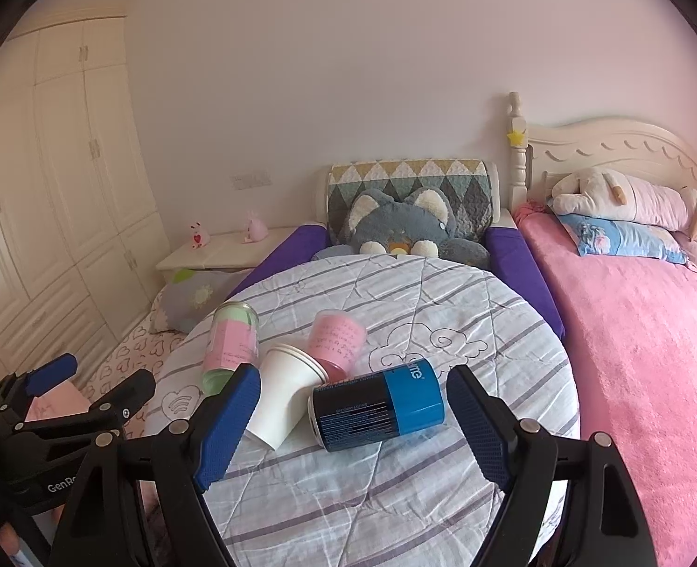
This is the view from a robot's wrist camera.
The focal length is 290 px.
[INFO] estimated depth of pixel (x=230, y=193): 60 in.
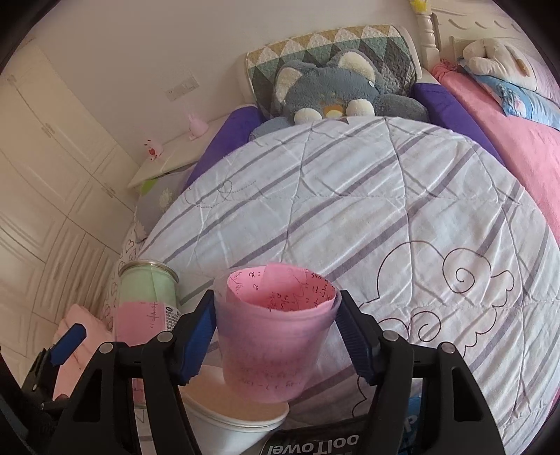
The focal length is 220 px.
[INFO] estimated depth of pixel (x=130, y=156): 60 in.
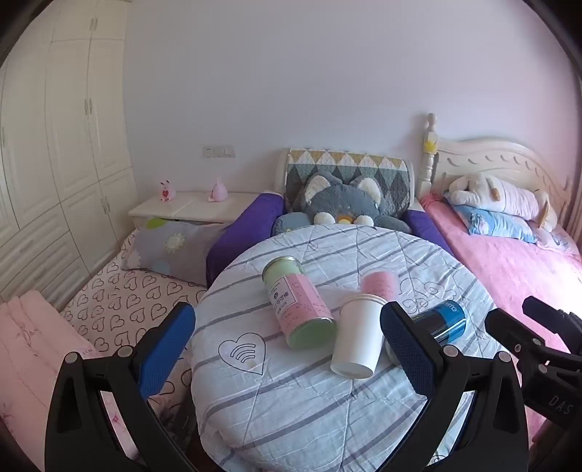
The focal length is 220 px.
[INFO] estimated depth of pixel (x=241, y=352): 10 in.
